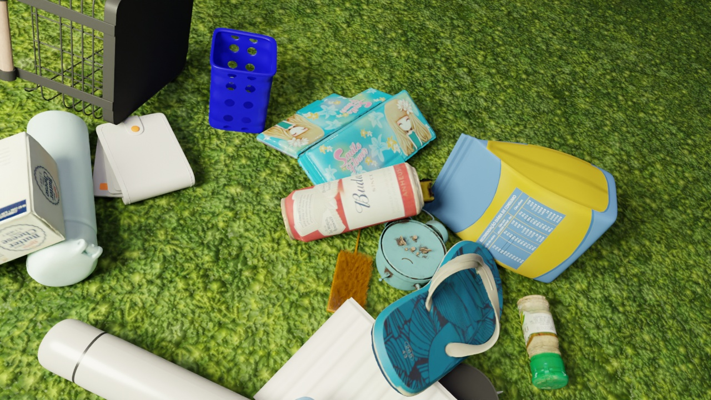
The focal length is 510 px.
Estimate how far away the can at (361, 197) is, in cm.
63.3
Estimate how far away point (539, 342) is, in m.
0.610
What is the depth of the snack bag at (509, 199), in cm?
67.7
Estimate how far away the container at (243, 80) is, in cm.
71.1
